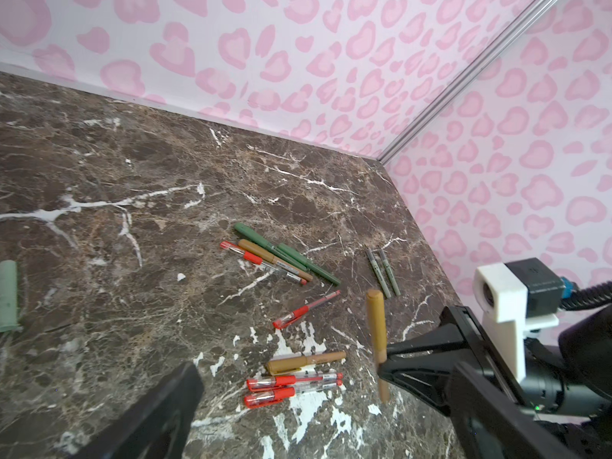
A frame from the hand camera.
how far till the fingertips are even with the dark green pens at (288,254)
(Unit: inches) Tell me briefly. About 12.2 inches, forward only.
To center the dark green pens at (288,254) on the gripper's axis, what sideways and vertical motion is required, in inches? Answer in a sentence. The alignment correction needed for the dark green pens at (288,254) in the gripper frame is 2.3 inches to the left and 5.8 inches down.
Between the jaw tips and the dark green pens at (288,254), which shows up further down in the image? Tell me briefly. In the image, the jaw tips appear further down.
